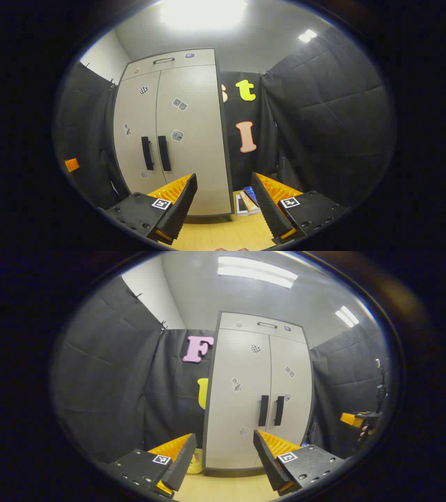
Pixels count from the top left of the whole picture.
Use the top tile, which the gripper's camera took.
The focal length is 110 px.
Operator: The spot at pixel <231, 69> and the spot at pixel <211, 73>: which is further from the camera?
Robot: The spot at pixel <231, 69>
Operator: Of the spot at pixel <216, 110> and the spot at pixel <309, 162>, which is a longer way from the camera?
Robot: The spot at pixel <309, 162>
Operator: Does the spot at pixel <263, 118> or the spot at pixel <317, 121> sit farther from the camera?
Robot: The spot at pixel <263, 118>
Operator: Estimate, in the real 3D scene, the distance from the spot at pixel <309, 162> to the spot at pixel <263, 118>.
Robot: ~0.666 m
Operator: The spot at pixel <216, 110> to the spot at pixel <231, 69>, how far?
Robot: ~1.035 m
